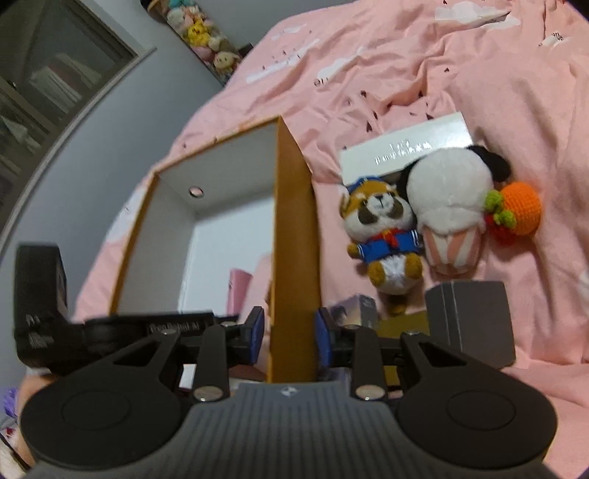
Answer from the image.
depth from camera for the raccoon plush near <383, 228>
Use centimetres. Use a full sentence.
Along the camera's viewing axis, the raccoon plush near <383, 228> is 24.8 cm out.
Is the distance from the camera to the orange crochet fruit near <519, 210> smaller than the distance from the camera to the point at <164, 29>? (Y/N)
Y.
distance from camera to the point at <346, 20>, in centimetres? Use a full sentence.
Looking through the camera, the point at <346, 20> is about 47.2 cm away.
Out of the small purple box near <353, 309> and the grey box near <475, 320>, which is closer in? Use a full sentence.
Between the small purple box near <353, 309> and the grey box near <475, 320>, the one closer to the camera is the grey box.
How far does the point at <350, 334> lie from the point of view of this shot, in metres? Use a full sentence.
Relative to the camera, the point at <350, 334> sits at a depth of 0.097 m.
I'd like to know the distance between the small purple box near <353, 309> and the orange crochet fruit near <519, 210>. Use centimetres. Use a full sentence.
Measured point to point, the small purple box near <353, 309> and the orange crochet fruit near <519, 210> are 16.7 cm apart.
